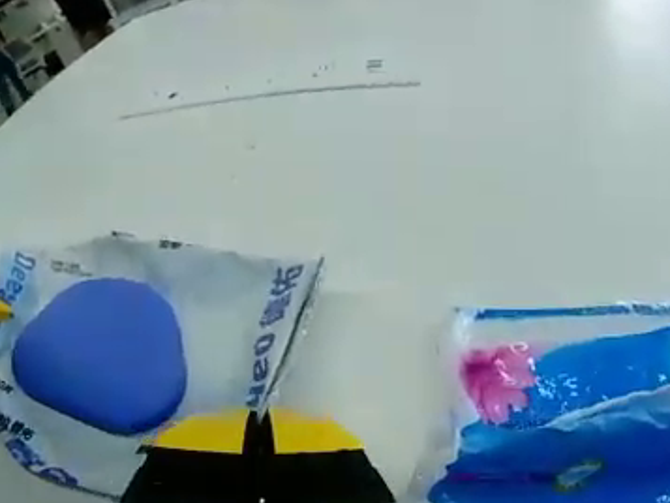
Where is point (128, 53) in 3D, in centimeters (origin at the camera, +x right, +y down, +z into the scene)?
(-34.4, -34.8, 55.8)

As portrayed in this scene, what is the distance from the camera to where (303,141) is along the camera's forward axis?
247mm

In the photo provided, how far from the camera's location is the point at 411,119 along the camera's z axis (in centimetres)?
24.2

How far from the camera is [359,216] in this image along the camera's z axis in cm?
19.5

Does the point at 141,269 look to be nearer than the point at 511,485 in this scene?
No

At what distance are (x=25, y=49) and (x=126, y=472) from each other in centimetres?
494.0

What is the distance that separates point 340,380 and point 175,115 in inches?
11.24

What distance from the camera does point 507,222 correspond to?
17.5cm

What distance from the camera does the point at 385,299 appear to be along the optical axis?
162 mm

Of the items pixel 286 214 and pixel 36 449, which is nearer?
pixel 36 449

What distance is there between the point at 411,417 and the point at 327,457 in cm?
5.2

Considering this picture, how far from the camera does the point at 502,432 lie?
0.080 metres

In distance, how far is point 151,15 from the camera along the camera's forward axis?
79.4 cm

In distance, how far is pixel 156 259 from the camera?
181 millimetres

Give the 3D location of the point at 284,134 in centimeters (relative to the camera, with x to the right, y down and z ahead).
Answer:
(-3.3, -7.9, 25.8)

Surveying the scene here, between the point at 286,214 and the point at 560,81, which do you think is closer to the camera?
the point at 286,214

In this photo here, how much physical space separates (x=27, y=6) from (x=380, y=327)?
218.13 inches

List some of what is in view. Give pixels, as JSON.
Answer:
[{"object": "blue flowered pack", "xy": [593, 436]}]
